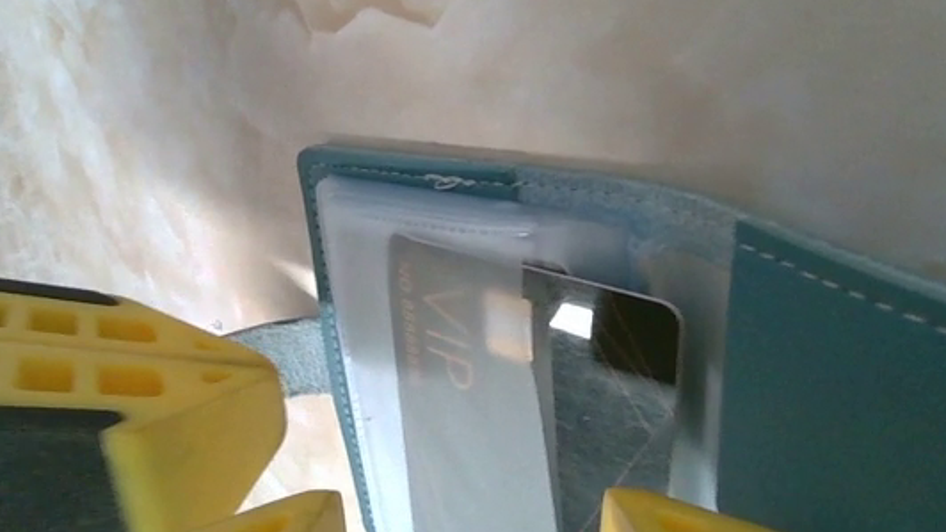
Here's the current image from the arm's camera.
Query: Would sliding the pale credit card marked VIP @ (470, 484) a little leftward in the image bring it nearer to the dark card @ (630, 360)?
Result: no
Query: Horizontally in the camera view, the space between the pale credit card marked VIP @ (470, 484) and the dark card @ (630, 360) lies on which side of the dark card @ (630, 360), right or left?
Result: left
Query: In a y-up frame laid over the photo, is the y component of the offset vector from the pale credit card marked VIP @ (470, 484) toward the dark card @ (630, 360) positive or negative?
Result: positive
